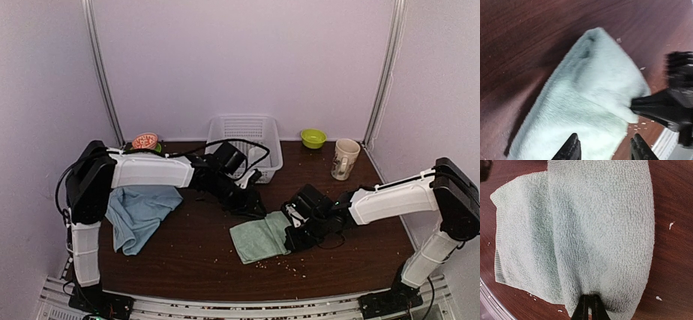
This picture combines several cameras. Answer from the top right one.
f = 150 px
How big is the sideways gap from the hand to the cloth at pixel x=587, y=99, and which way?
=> 1.9 cm to the left
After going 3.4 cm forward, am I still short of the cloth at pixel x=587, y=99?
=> Yes
